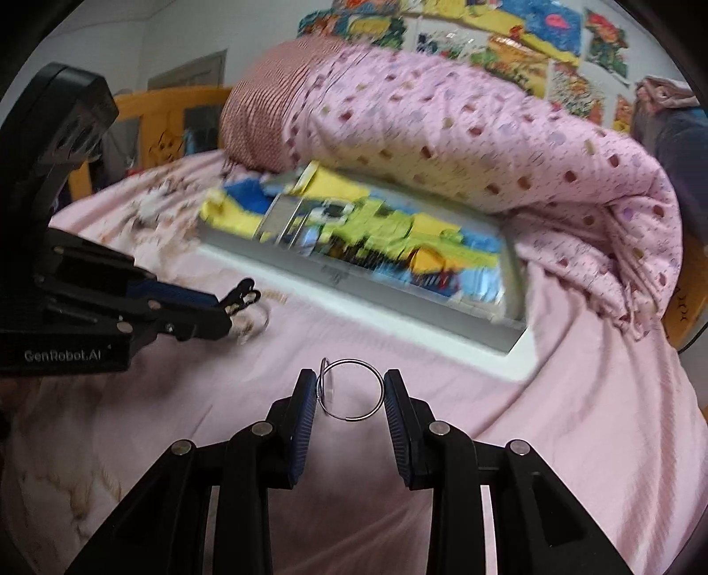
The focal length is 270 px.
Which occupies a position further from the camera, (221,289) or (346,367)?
(221,289)

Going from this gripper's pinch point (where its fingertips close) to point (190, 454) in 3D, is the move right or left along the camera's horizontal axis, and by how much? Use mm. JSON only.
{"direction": "left", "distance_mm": 48}

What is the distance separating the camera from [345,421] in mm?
145

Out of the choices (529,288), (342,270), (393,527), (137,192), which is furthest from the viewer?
(137,192)

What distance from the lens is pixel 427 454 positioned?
2.79 inches

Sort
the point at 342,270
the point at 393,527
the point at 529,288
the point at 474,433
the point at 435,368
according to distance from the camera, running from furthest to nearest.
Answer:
the point at 529,288, the point at 342,270, the point at 435,368, the point at 474,433, the point at 393,527

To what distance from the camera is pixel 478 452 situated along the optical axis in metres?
0.067

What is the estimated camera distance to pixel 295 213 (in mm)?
232

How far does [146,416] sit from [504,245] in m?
0.420

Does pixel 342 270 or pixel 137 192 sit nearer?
pixel 342 270

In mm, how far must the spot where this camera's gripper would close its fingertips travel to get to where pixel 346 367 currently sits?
43

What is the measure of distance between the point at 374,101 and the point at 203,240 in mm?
308

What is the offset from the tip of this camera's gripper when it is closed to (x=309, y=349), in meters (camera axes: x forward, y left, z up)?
(0.052, 0.027, 0.009)

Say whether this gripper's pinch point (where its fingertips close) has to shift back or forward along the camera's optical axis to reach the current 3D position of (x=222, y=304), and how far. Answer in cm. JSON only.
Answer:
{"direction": "forward", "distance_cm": 2.7}

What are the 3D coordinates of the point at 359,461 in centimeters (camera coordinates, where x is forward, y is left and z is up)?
(12.7, -0.5, -8.0)

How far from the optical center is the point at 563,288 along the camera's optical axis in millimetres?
288

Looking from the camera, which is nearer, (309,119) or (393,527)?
(393,527)

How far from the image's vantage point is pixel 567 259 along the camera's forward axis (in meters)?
0.292

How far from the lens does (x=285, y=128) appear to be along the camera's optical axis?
1.248ft

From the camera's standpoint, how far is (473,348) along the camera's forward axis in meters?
0.204

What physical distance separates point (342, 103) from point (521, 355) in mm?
416

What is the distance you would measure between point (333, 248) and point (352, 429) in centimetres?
16.1

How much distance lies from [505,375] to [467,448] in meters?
0.147

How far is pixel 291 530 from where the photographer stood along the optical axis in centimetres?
9.3

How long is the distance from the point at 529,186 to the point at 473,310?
8.70 inches

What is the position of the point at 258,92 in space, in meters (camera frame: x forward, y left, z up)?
(0.382, 0.175, 0.417)

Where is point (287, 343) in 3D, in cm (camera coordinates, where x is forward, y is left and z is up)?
(18.3, 4.2, -2.4)
